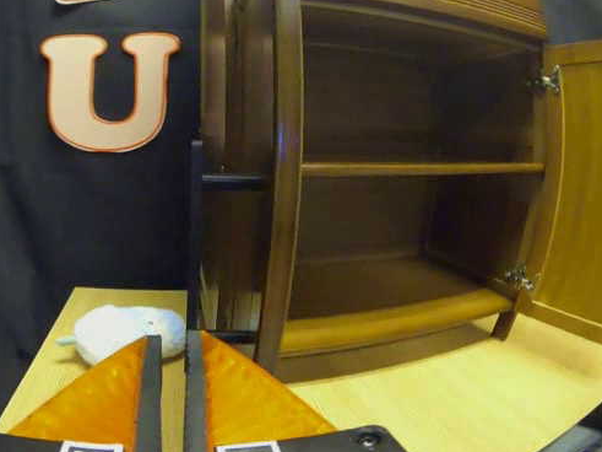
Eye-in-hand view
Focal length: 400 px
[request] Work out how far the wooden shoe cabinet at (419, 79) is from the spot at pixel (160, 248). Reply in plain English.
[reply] Going straight from the wooden shoe cabinet at (419, 79) to the spot at pixel (160, 248) covers 79.1 cm.
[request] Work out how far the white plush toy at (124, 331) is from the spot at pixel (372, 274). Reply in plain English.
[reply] Going straight from the white plush toy at (124, 331) to the spot at pixel (372, 274) covers 52.6 cm.
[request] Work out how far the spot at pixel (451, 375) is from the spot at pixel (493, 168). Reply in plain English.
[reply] Going straight from the spot at pixel (451, 375) to the spot at pixel (493, 168) covers 37.7 cm.
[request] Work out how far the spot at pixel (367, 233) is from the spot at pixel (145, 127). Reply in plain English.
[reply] Going straight from the spot at pixel (367, 233) to the spot at pixel (145, 127) covers 59.5 cm.
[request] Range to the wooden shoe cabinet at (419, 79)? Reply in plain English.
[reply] The wooden shoe cabinet at (419, 79) is at a depth of 83.5 cm.
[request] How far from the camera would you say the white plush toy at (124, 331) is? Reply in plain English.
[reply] The estimated depth of the white plush toy at (124, 331) from the camera is 52.1 cm.
